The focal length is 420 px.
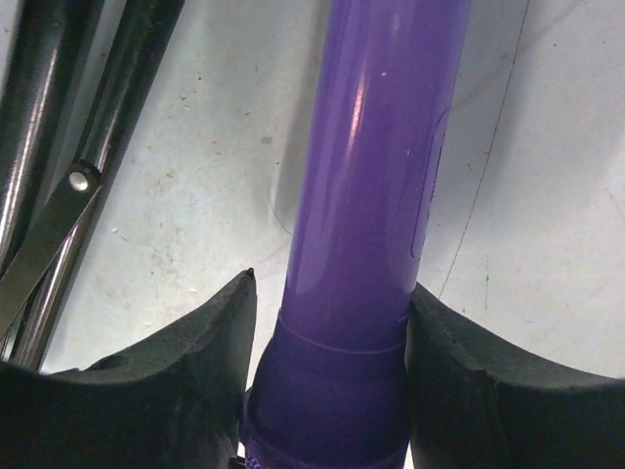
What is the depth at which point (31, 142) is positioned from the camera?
0.133 meters

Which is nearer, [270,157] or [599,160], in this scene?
[599,160]

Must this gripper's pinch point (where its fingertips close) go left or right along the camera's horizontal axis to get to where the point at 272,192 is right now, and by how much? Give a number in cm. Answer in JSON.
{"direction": "left", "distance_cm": 2.0}

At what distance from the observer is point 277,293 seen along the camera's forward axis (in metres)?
0.176

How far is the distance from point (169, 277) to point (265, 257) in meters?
0.047

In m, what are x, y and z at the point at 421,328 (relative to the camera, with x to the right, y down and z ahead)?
(0.028, 0.024, 0.106)

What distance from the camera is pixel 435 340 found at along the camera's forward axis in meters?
0.094

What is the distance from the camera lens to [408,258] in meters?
0.116

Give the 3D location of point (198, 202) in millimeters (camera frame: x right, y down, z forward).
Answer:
(-45, -13, 168)

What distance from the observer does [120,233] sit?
7.25 inches

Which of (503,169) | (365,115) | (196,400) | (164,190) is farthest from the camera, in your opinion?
(164,190)

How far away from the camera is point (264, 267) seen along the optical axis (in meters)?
0.172

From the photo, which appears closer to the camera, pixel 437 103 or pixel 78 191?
pixel 437 103

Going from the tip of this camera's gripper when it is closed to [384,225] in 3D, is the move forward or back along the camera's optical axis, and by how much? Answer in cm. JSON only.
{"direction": "back", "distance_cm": 3.9}

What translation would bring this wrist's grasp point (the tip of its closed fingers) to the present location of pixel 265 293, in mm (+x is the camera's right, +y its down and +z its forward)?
(-25, 8, 28)

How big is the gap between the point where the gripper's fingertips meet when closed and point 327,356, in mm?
41

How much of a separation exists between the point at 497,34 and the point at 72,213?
145 mm

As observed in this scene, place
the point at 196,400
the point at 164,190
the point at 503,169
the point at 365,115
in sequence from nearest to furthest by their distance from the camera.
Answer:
the point at 196,400, the point at 365,115, the point at 503,169, the point at 164,190

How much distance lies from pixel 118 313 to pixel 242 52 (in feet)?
0.440

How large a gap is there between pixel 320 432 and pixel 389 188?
6.5 cm

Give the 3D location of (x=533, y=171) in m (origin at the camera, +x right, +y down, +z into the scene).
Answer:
(0.071, -0.020, 0.132)

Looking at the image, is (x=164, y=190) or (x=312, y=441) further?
(x=164, y=190)

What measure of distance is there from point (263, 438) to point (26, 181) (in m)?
0.112

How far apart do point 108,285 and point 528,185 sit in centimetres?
18.1

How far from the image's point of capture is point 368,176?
0.108m

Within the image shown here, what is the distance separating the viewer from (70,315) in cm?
21.1

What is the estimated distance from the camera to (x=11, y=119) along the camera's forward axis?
0.129m
